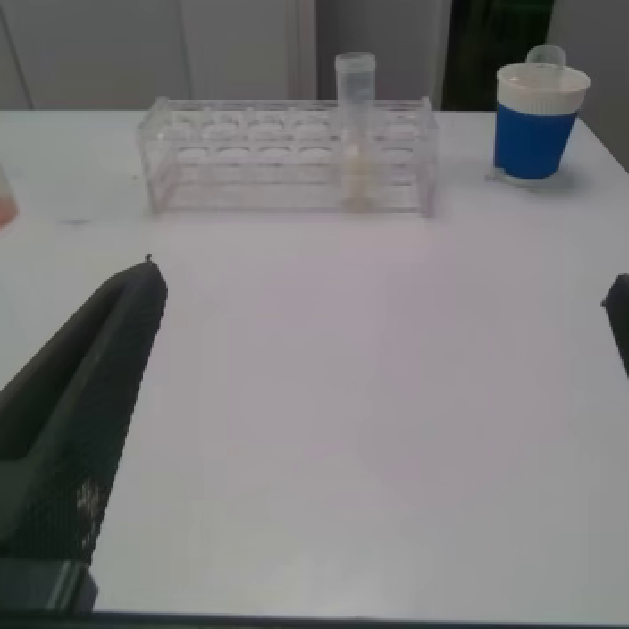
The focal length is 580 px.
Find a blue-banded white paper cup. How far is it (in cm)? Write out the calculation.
Location: (542, 86)
Endpoints: (506, 177), (555, 47)
Size in the image = sqrt((555 - 506)^2 + (177 - 47)^2) = 139 px
Actual size ≈ 11.7 cm
Depth = focal length * actual size / size in the image = 580 * 11.7 / 139 = 48.8 cm
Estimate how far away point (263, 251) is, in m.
0.449
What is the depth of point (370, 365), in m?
0.353
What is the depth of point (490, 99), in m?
2.509
